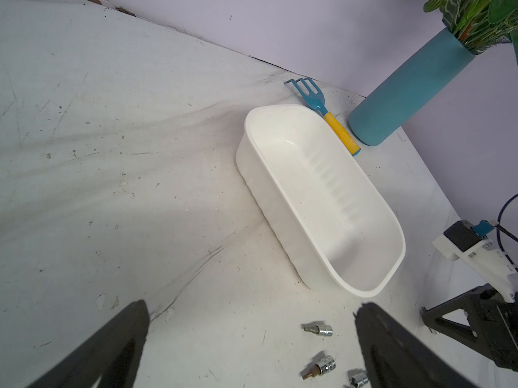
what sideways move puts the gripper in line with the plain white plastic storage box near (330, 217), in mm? 118 mm to the right or so.
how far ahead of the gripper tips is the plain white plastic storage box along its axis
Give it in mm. The plain white plastic storage box is 225 mm ahead.
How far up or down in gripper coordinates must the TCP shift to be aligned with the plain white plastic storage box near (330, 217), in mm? In the tool frame, the vertical correction needed to align with the plain white plastic storage box near (330, 217) is 101 mm down.
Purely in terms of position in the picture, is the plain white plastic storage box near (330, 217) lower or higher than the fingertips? In the picture, the plain white plastic storage box near (330, 217) appears higher than the fingertips.
